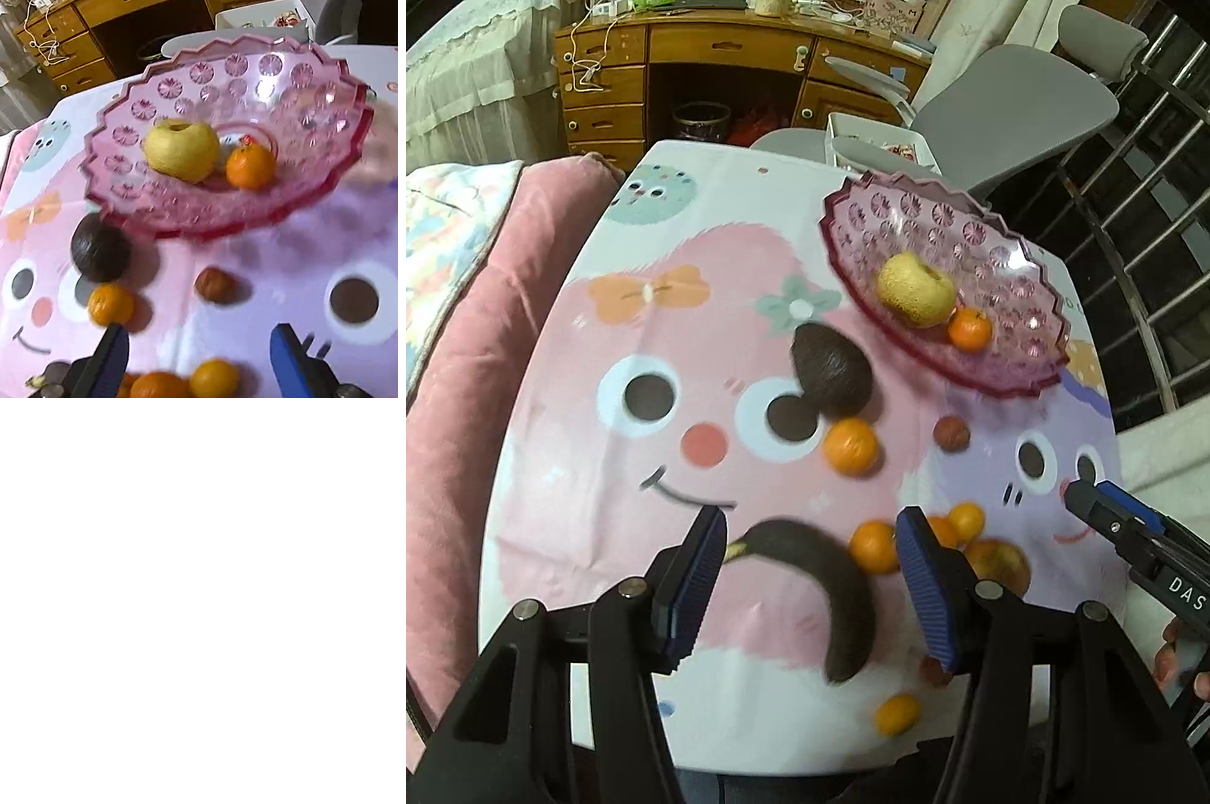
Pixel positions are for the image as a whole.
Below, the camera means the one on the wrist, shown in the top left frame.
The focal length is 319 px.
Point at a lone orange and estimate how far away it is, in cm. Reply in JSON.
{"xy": [110, 304], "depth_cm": 25.4}
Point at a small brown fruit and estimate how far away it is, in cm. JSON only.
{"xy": [217, 286], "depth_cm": 23.9}
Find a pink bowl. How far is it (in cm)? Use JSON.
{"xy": [145, 211], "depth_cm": 26.4}
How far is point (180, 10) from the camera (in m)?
1.253
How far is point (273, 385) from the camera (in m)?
0.215
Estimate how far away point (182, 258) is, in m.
0.289
